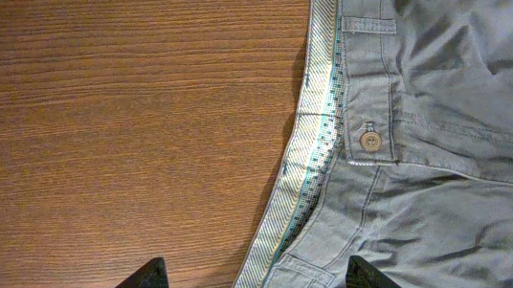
The gripper needs to line up with the grey fabric @ (442, 205); what side-to-side move does that take in cm? Use a full sentence.
The lateral offset of the grey fabric @ (442, 205) from the gripper fingertips is 15.7 cm to the right.

